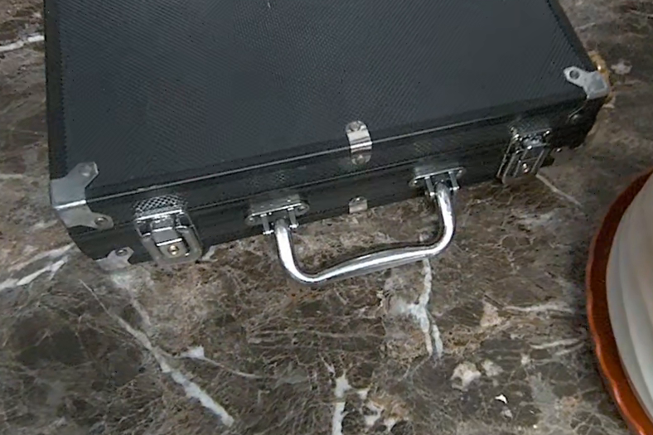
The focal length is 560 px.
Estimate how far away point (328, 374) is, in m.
0.292
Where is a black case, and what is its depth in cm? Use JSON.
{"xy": [311, 51], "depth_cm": 31.1}
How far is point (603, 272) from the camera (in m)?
0.301
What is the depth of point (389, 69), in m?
0.311
